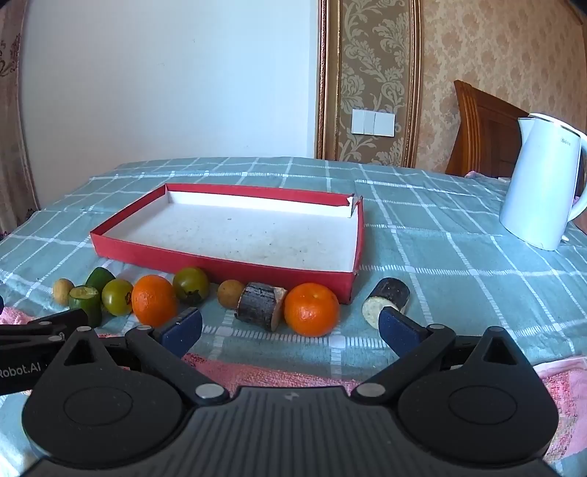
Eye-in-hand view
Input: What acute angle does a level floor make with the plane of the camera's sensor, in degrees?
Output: 60 degrees
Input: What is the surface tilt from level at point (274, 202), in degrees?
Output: 70 degrees
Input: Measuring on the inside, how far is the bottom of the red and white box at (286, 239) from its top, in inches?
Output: 1.3 inches
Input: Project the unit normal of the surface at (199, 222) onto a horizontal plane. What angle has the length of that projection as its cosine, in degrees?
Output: 90 degrees
